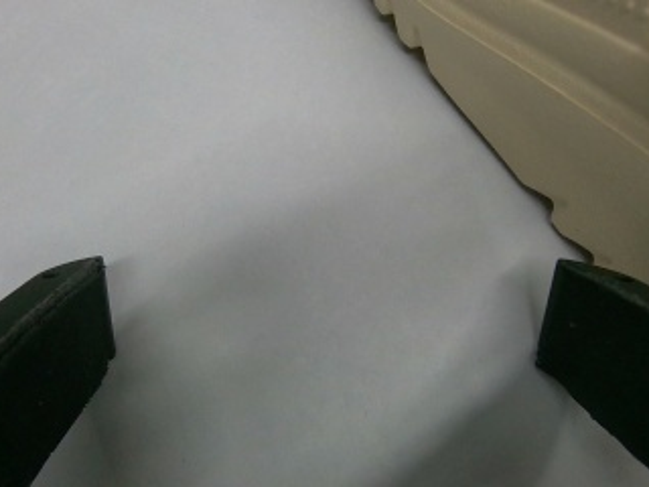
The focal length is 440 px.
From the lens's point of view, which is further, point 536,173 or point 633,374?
point 536,173

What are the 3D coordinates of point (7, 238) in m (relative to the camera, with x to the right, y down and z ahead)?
(-0.072, -0.001, 0.093)

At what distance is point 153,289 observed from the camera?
103 millimetres

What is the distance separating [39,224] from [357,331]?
8.0 cm

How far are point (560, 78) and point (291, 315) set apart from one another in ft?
0.26

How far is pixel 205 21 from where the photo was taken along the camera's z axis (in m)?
0.14

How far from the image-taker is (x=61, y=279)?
0.236 ft

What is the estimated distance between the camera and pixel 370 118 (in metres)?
0.13

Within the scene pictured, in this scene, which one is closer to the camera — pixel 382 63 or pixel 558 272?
pixel 558 272

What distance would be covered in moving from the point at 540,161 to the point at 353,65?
0.203 ft

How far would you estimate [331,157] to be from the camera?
4.85 inches

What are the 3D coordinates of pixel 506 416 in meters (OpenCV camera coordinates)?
(0.039, 0.038, 0.099)

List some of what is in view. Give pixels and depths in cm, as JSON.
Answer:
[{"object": "ridged sole", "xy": [566, 130], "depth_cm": 10.2}]

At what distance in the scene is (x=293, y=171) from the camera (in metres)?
0.12

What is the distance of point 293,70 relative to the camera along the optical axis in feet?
0.45

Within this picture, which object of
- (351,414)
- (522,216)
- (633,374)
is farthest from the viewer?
(522,216)

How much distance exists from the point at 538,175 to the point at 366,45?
0.07 meters

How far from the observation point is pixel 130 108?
126 millimetres
